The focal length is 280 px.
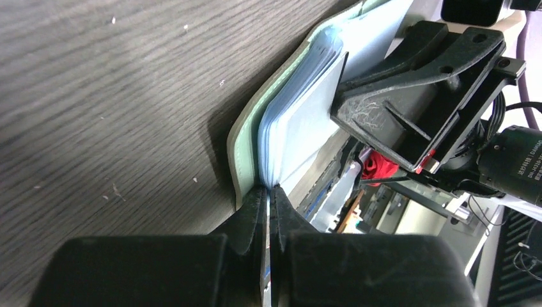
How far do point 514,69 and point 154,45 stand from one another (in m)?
0.213

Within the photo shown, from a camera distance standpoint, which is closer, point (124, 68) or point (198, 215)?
point (124, 68)

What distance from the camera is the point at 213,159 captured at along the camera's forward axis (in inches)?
4.14

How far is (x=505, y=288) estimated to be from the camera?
3120 mm

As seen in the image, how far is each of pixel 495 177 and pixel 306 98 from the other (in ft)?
0.684

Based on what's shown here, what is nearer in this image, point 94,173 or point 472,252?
point 94,173

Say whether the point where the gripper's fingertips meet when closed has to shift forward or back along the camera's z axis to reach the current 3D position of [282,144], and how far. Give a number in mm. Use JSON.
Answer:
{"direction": "back", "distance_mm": 24}

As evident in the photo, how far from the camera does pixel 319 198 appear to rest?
37.4cm

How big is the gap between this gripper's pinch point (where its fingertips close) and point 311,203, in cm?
20.7

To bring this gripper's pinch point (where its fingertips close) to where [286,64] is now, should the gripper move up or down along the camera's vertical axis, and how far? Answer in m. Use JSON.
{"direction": "up", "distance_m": 0.055}

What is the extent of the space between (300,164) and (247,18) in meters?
0.094

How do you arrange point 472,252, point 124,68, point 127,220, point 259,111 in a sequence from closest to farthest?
point 124,68 → point 127,220 → point 259,111 → point 472,252

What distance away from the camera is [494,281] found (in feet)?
10.519

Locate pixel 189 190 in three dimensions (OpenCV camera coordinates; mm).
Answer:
(-30, 13, 101)

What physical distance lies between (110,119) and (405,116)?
172mm

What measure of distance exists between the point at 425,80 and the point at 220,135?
13.4 centimetres

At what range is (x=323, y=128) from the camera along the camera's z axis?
0.530 feet

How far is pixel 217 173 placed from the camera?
11.2 centimetres

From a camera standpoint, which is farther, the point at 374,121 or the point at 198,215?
the point at 374,121

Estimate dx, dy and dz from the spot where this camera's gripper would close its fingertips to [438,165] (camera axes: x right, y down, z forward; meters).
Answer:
(0.119, -0.010, 0.041)

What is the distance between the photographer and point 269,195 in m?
0.127

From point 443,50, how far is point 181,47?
18.9cm

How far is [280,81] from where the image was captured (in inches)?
4.44

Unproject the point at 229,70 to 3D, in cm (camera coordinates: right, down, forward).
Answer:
(-1.3, -2.7, 8.7)

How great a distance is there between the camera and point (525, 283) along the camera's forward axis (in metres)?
2.980

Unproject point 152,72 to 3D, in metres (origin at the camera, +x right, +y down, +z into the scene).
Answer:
(-0.028, -0.019, 0.064)

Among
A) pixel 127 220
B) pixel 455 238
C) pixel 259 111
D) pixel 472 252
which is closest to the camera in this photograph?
pixel 127 220
